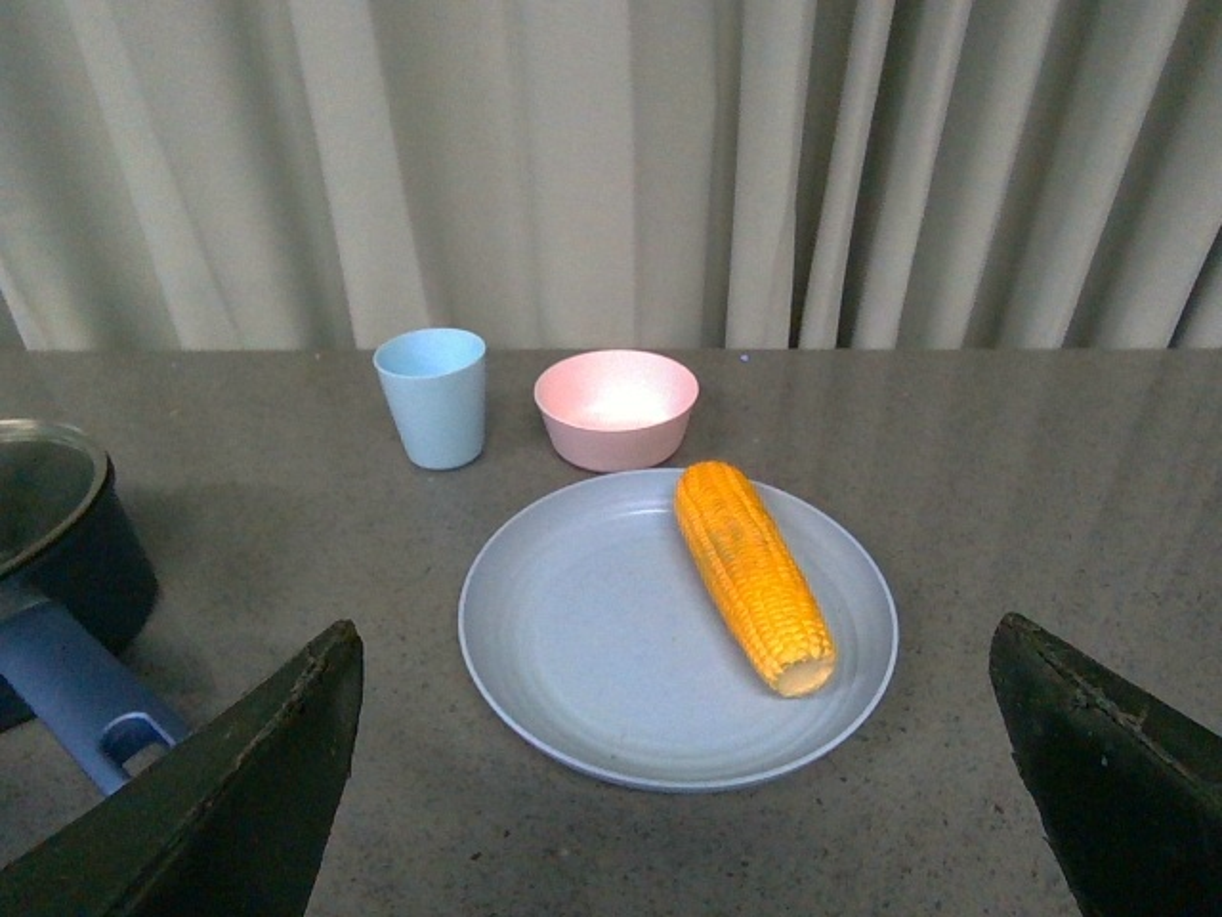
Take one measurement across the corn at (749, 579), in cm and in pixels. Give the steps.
Real size: about 4.5 cm
Opposite edges: (714, 598), (792, 557)
Size in pixels = sqrt((792 - 714)^2 + (598 - 557)^2) = 88 px
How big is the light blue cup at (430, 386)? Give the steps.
Real size: about 10.3 cm
Opposite edges: (430, 329), (430, 469)
Size in pixels = 469 - 329 = 140 px
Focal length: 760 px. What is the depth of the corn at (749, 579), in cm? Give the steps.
Distance from the camera = focal length * real size / size in pixels = 760 * 4.5 / 88 = 38.9 cm
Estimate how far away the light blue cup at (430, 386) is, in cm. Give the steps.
Distance from the camera = focal length * real size / size in pixels = 760 * 10.3 / 140 = 55.9 cm
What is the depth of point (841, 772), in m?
0.34
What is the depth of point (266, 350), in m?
0.74
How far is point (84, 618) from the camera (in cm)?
38.5
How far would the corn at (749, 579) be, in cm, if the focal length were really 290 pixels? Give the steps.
Distance from the camera = focal length * real size / size in pixels = 290 * 4.5 / 88 = 14.8 cm
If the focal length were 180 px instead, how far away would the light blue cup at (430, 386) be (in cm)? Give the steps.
Distance from the camera = focal length * real size / size in pixels = 180 * 10.3 / 140 = 13.2 cm
